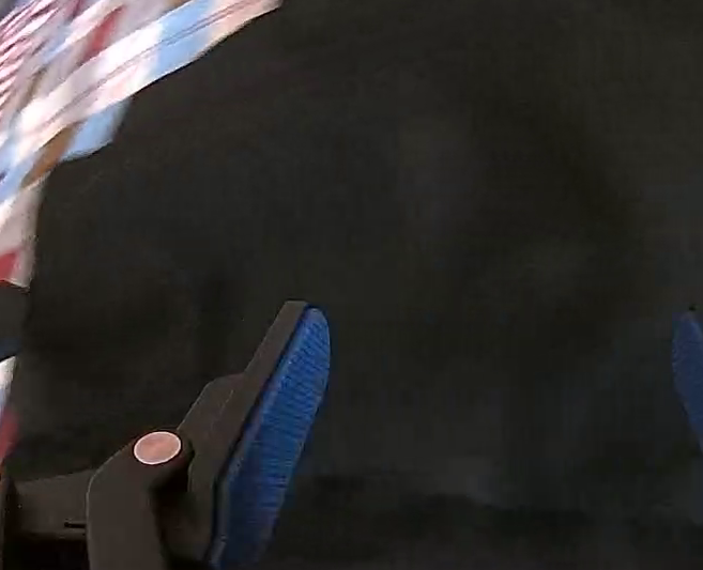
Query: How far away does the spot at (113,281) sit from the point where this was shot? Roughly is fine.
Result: 34 cm
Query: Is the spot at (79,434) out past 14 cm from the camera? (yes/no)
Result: Yes
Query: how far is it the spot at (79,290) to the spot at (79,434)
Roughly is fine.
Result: 8 cm
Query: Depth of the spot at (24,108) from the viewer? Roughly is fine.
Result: 73 cm
